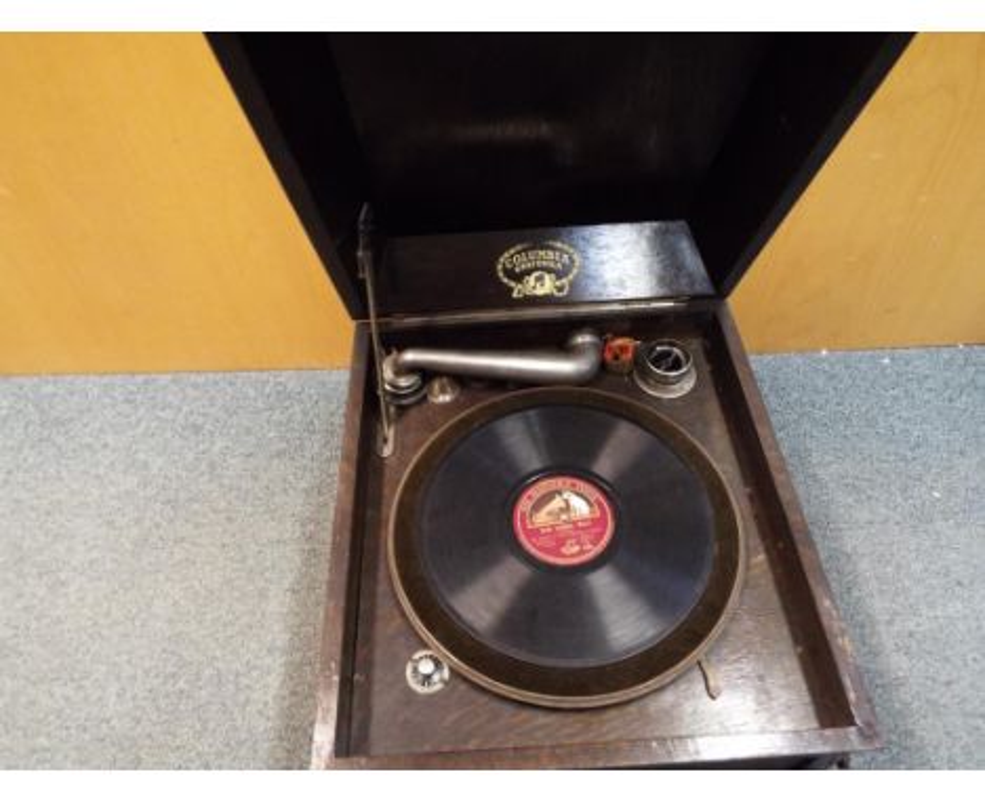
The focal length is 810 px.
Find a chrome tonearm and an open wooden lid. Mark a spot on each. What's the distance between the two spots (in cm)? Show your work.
Chrome tonearm: pixel (493, 365), depth ≈ 73.6 cm
Open wooden lid: pixel (546, 154), depth ≈ 69.5 cm
Gap in the image plane ≈ 18.4 cm
Depth gap = 73.6 − 69.5 = 4.1 cm
Total distance = √(gap in the image plane² + depth gap²) = √(18.4² + 4.1²) = 18.9 cm
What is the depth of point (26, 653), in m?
0.97
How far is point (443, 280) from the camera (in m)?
0.75
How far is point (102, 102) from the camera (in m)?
0.80
